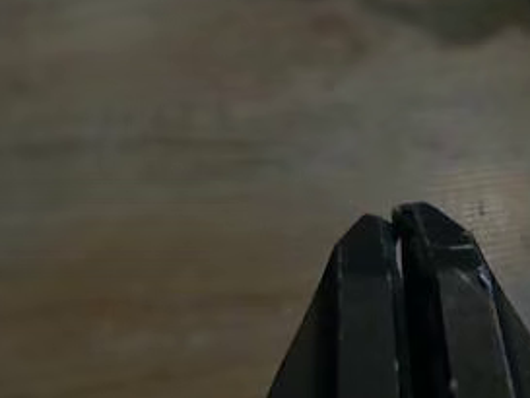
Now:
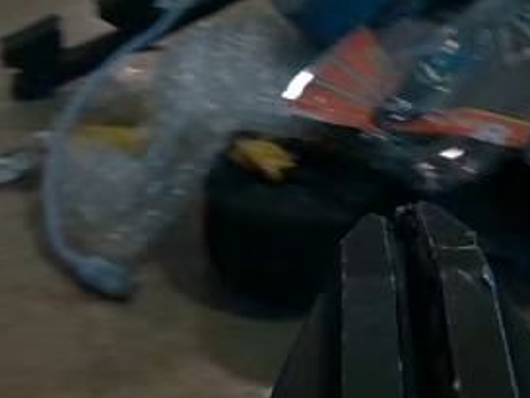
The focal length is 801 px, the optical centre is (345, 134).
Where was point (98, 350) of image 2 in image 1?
out of view
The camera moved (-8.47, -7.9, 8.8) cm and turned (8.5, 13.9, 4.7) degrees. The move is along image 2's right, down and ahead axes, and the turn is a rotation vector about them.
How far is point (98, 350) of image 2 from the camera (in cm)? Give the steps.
In image 1: out of view, so can't triangulate
Depth ≈ 25.2 cm
